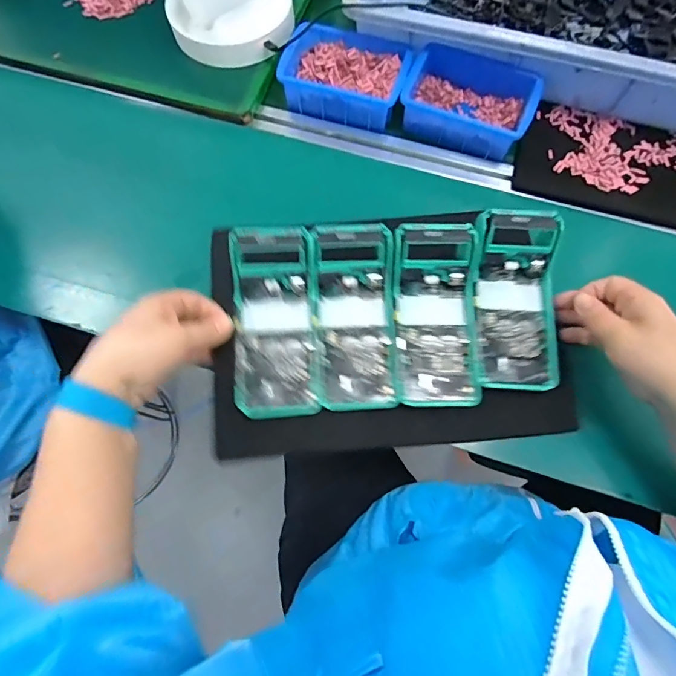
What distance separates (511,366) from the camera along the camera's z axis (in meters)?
0.411

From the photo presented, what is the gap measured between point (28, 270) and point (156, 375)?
280mm

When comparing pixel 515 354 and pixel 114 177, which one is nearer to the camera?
pixel 515 354

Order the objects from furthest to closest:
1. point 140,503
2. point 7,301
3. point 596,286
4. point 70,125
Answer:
point 140,503, point 70,125, point 7,301, point 596,286

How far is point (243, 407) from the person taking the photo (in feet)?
1.276

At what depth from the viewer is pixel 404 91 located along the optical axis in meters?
0.476

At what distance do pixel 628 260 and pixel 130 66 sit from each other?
677mm

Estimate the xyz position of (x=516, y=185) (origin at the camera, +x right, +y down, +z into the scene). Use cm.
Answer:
(21.2, -18.1, 50.4)

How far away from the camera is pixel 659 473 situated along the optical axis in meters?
0.397

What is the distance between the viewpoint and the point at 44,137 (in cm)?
51.6

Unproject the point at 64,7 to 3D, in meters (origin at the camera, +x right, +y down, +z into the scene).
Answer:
(-0.358, -0.432, 0.554)

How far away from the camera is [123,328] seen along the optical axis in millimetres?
339

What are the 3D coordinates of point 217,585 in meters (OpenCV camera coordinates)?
(-0.285, 0.588, 1.006)

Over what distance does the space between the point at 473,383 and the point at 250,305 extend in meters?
0.231

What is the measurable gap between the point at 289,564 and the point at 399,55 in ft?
2.201

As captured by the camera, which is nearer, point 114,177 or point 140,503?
point 114,177

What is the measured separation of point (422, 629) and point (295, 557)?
423mm

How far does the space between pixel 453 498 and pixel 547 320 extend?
205 mm

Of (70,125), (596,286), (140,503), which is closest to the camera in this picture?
(596,286)

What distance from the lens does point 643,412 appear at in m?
0.409

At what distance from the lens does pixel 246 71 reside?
0.532m

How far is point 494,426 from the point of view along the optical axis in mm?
397
